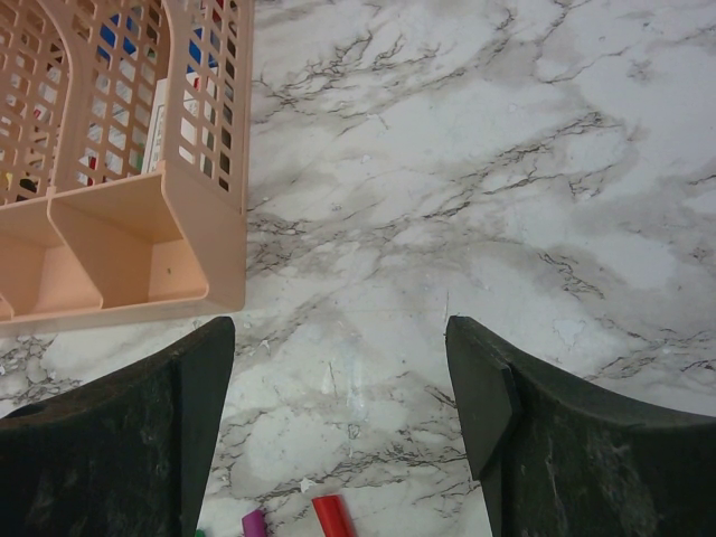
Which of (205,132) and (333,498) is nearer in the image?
(333,498)

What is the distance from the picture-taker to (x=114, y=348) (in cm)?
32.9

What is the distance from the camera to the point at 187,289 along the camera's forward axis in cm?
32.2

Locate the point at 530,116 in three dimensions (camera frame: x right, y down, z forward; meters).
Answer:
(0.111, -0.100, 0.285)

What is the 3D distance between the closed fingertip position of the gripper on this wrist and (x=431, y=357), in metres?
0.128

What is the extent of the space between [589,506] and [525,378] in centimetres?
2.8

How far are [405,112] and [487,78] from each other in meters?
0.060

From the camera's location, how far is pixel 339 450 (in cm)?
26.2

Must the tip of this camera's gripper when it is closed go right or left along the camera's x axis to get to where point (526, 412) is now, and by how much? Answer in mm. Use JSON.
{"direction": "right", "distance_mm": 38}

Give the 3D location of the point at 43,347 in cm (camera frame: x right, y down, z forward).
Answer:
(-25.4, 6.2, 34.9)

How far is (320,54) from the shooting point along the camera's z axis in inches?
13.76

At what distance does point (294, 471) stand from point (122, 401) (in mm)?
212

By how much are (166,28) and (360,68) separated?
0.629ft

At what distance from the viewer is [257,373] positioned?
29.1 centimetres

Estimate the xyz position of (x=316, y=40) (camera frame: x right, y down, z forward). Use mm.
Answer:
(-36, -186, 355)

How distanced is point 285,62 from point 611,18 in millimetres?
237

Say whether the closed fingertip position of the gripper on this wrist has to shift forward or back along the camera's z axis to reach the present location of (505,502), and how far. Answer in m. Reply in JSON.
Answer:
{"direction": "back", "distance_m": 0.056}

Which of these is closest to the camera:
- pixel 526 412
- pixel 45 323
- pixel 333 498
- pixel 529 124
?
pixel 526 412

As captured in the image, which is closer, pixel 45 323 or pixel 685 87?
pixel 685 87

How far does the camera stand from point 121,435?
7.7 centimetres

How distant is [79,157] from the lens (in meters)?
0.286

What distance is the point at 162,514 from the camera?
9.3 centimetres

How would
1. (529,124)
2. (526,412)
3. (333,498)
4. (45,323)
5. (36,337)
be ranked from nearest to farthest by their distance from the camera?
(526,412) → (333,498) → (529,124) → (45,323) → (36,337)

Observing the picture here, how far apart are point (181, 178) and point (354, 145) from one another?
0.122 m

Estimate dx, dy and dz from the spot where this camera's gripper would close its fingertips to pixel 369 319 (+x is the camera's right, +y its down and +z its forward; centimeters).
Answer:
(1.3, 1.3, 13.0)

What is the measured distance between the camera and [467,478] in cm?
23.9
